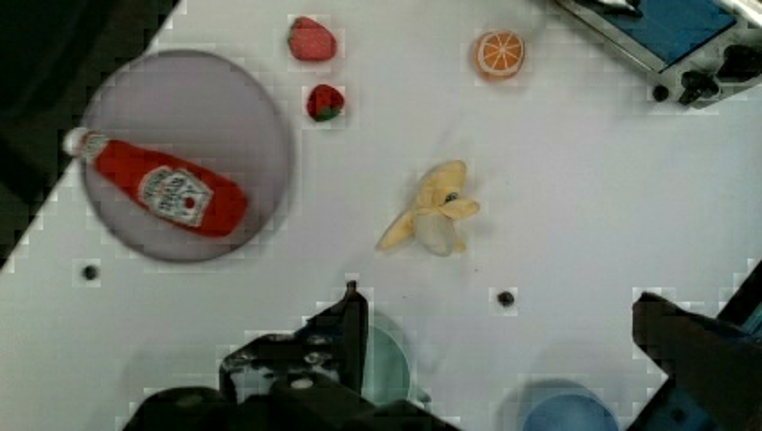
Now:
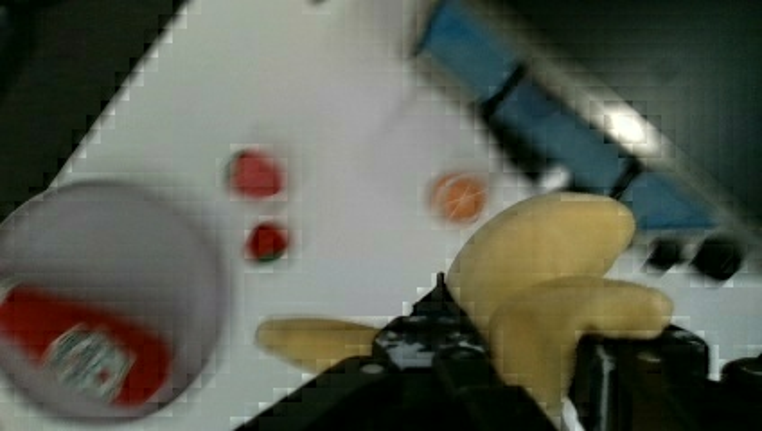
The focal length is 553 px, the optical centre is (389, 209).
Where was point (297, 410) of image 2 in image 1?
on the gripper
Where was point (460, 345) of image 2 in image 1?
on the gripper
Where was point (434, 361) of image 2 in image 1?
on the gripper
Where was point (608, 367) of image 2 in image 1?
on the gripper
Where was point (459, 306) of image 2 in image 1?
on the gripper
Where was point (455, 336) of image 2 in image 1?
on the gripper
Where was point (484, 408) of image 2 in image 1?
on the gripper
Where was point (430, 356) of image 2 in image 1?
on the gripper
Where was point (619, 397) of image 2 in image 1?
on the gripper
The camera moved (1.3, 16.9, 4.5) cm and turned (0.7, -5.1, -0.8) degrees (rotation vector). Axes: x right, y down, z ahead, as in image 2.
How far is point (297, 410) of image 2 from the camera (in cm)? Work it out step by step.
Same point in image 1: it moves with the camera, so can't triangulate
Estimated depth ≈ 9.0 cm
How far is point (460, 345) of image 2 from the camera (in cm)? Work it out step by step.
Same point in image 1: it moves with the camera, so can't triangulate
Estimated depth ≈ 12.4 cm
